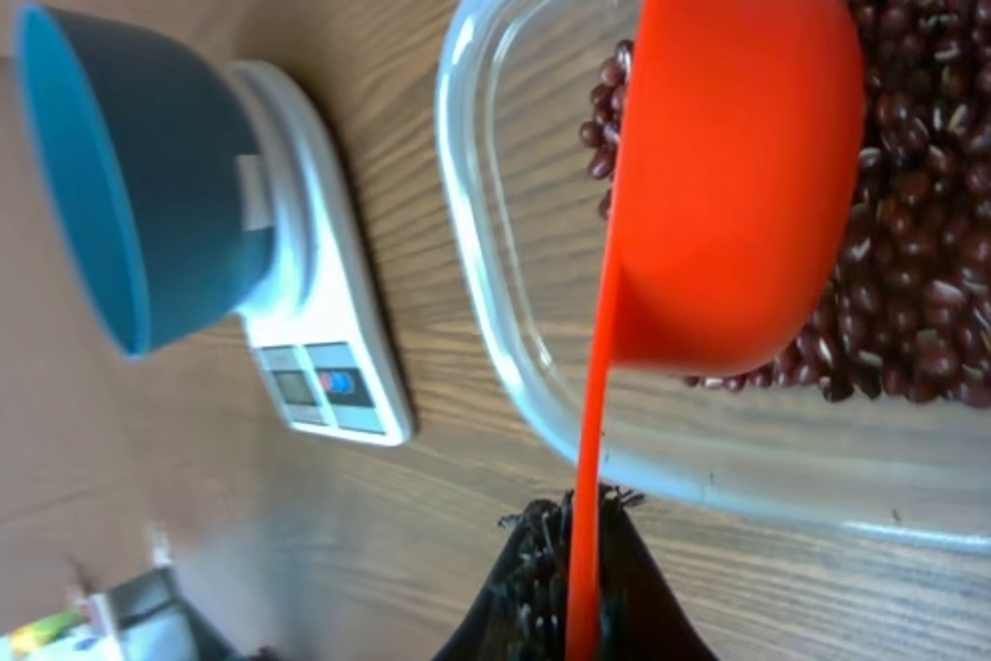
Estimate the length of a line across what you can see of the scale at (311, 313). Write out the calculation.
Real span ≈ 21.4 cm
Edge pixels: (238, 61), (346, 438)
Apparent span = sqrt((346 - 238)^2 + (438 - 61)^2) = 392 px
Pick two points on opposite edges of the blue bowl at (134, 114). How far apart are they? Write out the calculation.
Real span ≈ 14.0 cm
Edge pixels: (99, 18), (210, 325)
Apparent span = sqrt((210 - 99)^2 + (325 - 18)^2) = 326 px
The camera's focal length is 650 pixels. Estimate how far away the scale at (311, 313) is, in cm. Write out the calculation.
Depth = focal length * real span / apparent span = 650 * 21.4 / 392 = 35.5 cm
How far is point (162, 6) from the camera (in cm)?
46.2
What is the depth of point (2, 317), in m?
0.871
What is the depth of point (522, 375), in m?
0.157
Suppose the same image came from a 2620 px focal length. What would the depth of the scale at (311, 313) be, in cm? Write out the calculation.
Depth = focal length * real span / apparent span = 2620 * 21.4 / 392 = 143.0 cm
